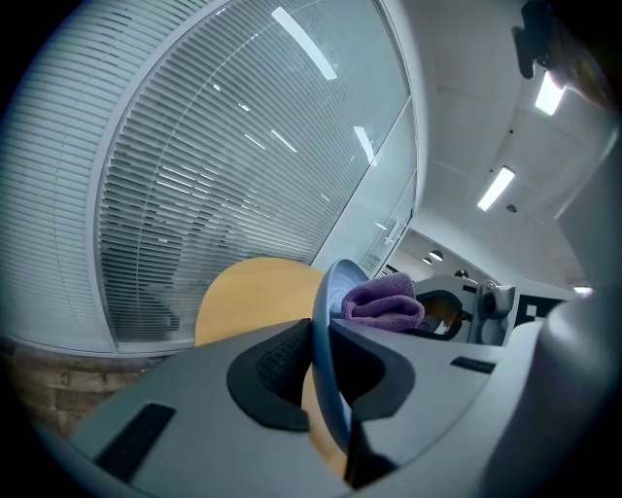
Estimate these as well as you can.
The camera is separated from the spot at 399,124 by 89 cm.
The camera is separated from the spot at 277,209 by 64 cm.
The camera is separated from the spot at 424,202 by 322 cm.
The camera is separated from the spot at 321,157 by 64 cm.
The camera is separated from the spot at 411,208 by 256 cm.
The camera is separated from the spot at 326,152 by 64 cm.
